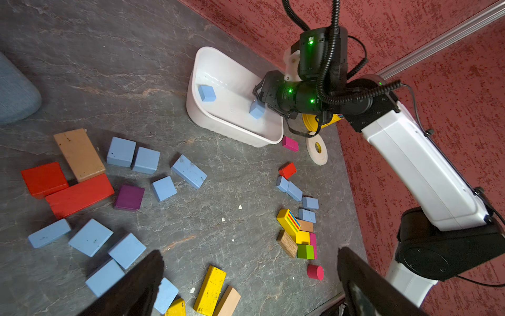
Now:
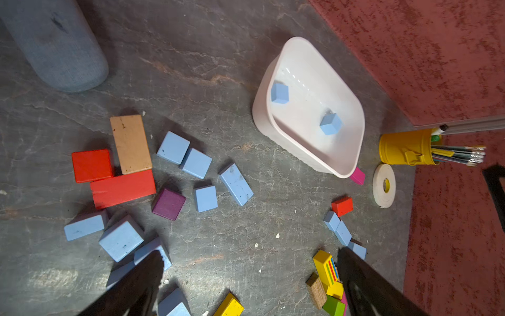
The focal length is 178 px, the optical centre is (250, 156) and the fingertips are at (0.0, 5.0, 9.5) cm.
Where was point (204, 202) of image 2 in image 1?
[163, 190]
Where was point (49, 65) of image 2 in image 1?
out of view
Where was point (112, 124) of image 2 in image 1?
[57, 140]
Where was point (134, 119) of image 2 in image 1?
[77, 132]
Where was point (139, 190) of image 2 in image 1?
[98, 194]
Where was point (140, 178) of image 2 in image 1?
[95, 183]
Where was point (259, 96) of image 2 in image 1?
[189, 98]
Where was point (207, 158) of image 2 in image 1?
[156, 152]
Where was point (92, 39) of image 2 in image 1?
[20, 73]
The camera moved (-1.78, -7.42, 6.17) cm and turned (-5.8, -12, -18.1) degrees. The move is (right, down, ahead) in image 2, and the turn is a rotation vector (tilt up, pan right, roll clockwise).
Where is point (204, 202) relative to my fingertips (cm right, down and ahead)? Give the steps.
In image 1: (163, 190)
Lens distortion: small
With the camera's turn undone = (163, 190) rotated by (5.8, 12, 18.1) degrees = (202, 149)
Parallax in y = 149 − 202 = -53 px
Pixels from centre = 149 − 156 = -7 px
Depth = (focal length × move down − pixels from centre × move ahead) / parallax = (178 × (-7.42) − (-7) × 6.17) / (-53) = (-1320.76 − (-43.19)) / (-53) = -1277.57 / (-53) = 24.1 cm
Right of the camera ≈ -6.3 cm
Down from the camera ≈ 5.9 cm
Offset = (right, down, depth) − fingertips = (-6.3, 5.9, 24.1) − (0.0, 5.0, 9.5) = (-6.3, 0.9, 14.6) cm
Between the fingers? no
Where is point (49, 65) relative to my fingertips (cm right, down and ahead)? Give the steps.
In image 1: out of view, so can't triangulate
Estimated depth ≈ 16.9 cm
Right of the camera ≈ -19.2 cm
Down from the camera ≈ -8.1 cm
Offset = (right, down, depth) − fingertips = (-19.2, -8.1, 16.9) − (0.0, 5.0, 9.5) = (-19.2, -13.1, 7.4) cm
Between the fingers? no
